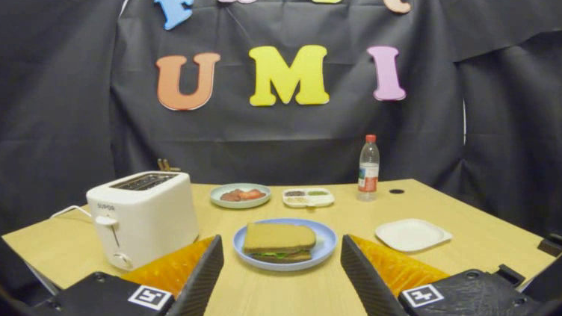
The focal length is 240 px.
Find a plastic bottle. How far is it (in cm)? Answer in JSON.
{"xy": [369, 167], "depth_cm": 69.5}
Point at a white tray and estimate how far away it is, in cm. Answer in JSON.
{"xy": [412, 235], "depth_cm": 41.1}
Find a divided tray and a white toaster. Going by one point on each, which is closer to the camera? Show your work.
Divided tray: at (308, 197), depth ~ 73.1 cm
White toaster: at (143, 217), depth ~ 26.8 cm
Comparison: 26.8 < 73.1
Closer: white toaster
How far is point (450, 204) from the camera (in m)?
0.580
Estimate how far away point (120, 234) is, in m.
0.251
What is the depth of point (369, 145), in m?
0.708
